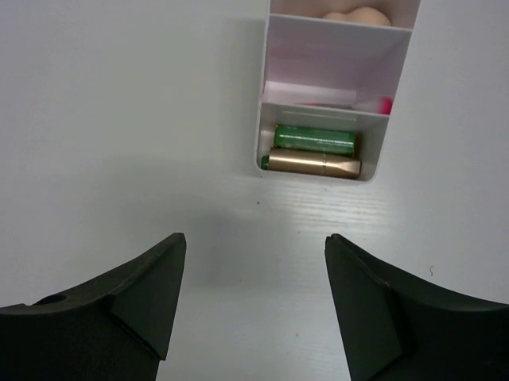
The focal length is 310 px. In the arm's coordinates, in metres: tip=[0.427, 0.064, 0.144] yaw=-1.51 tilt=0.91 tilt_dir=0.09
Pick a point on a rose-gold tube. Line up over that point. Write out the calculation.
Rose-gold tube: pixel (287, 160)
Going straight down, the gripper lands at: (260, 224)
Offset right in the image: about 0.025 m
Offset up in the image: about 0.058 m
Image right, in the arm's axes = (cos(yaw), sin(yaw)) = (cos(-1.51), sin(-1.51)) = (0.061, -0.998)
Image up, in the arm's axes = (-sin(yaw), cos(yaw)) = (0.998, 0.061)
Move = offset right * image right + offset up * image up = 0.025 * (0.061, -0.998) + 0.058 * (0.998, 0.061) = (0.059, -0.021) m
Goal = tip + move = (0.427, 0.064) + (0.059, -0.021) = (0.486, 0.043) m
Length of the move = sqrt(0.059^2 + (-0.021)^2) = 0.063 m
Lined up to begin with (within 0.02 m)? 0.063 >= 0.02, so no
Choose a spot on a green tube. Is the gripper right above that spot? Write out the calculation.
Green tube: pixel (292, 138)
Going straight down, the gripper lands at: (260, 224)
Offset right in the image: about 0.029 m
Offset up in the image: about 0.076 m
Image right, in the arm's axes = (cos(yaw), sin(yaw)) = (cos(-1.51), sin(-1.51)) = (0.061, -0.998)
Image up, in the arm's axes = (-sin(yaw), cos(yaw)) = (0.998, 0.061)
Move = offset right * image right + offset up * image up = 0.029 * (0.061, -0.998) + 0.076 * (0.998, 0.061) = (0.078, -0.024) m
Goal = tip + move = (0.427, 0.064) + (0.078, -0.024) = (0.505, 0.040) m
Length of the move = sqrt(0.078^2 + (-0.024)^2) = 0.082 m
Lined up (within 0.02 m)? 0.082 >= 0.02, so no
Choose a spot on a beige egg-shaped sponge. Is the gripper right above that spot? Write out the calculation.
Beige egg-shaped sponge: pixel (364, 15)
Going straight down, the gripper lands at: (260, 224)
Offset right in the image: about 0.081 m
Offset up in the image: about 0.162 m
Image right, in the arm's axes = (cos(yaw), sin(yaw)) = (cos(-1.51), sin(-1.51)) = (0.061, -0.998)
Image up, in the arm's axes = (-sin(yaw), cos(yaw)) = (0.998, 0.061)
Move = offset right * image right + offset up * image up = 0.081 * (0.061, -0.998) + 0.162 * (0.998, 0.061) = (0.167, -0.071) m
Goal = tip + move = (0.427, 0.064) + (0.167, -0.071) = (0.594, -0.007) m
Length of the move = sqrt(0.167^2 + (-0.071)^2) = 0.181 m
Lined up (within 0.02 m)? 0.181 >= 0.02, so no
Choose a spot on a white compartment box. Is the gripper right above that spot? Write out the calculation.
White compartment box: pixel (320, 61)
Going straight down, the gripper lands at: (260, 224)
Offset right in the image: about 0.050 m
Offset up in the image: about 0.135 m
Image right, in the arm's axes = (cos(yaw), sin(yaw)) = (cos(-1.51), sin(-1.51)) = (0.061, -0.998)
Image up, in the arm's axes = (-sin(yaw), cos(yaw)) = (0.998, 0.061)
Move = offset right * image right + offset up * image up = 0.050 * (0.061, -0.998) + 0.135 * (0.998, 0.061) = (0.138, -0.042) m
Goal = tip + move = (0.427, 0.064) + (0.138, -0.042) = (0.565, 0.022) m
Length of the move = sqrt(0.138^2 + (-0.042)^2) = 0.144 m
Lined up (within 0.02 m)? 0.144 >= 0.02, so no
